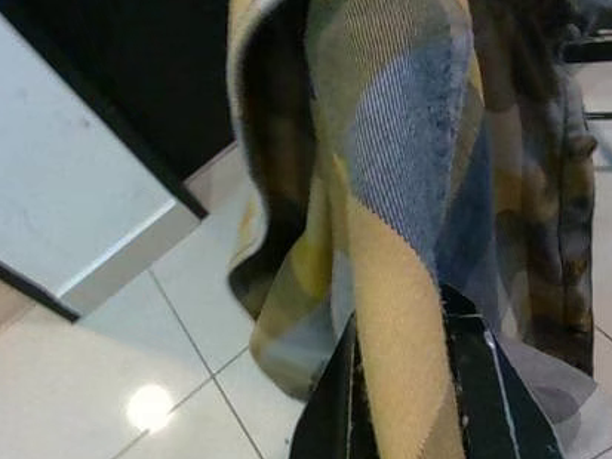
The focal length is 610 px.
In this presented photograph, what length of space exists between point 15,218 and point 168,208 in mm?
277

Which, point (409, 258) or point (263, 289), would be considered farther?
point (263, 289)

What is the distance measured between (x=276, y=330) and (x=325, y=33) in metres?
0.09

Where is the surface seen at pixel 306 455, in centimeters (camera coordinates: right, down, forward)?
(0.0, 2.6, 6.9)

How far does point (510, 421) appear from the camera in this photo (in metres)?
0.07

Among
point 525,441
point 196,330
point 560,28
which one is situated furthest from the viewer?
point 196,330

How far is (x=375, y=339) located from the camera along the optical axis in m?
0.07

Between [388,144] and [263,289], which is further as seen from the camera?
[263,289]

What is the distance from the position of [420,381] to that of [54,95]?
3.606 ft

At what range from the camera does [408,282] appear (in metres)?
0.07

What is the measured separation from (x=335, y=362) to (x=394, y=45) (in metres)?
0.04

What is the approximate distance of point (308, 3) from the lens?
0.09m

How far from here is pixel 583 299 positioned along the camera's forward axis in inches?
7.18

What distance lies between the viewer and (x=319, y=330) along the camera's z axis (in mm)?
142

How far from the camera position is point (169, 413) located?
107.3 cm

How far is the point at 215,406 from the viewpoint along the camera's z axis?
1054 mm

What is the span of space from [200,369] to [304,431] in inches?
42.33

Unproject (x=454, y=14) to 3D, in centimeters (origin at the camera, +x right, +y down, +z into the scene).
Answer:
(2.1, -3.1, 8.5)

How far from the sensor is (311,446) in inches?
2.71

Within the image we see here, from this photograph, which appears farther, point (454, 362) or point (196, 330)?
point (196, 330)

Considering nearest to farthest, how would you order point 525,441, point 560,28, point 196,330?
point 525,441, point 560,28, point 196,330

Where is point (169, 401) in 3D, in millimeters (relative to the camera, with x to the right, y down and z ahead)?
(-242, 307, 1086)
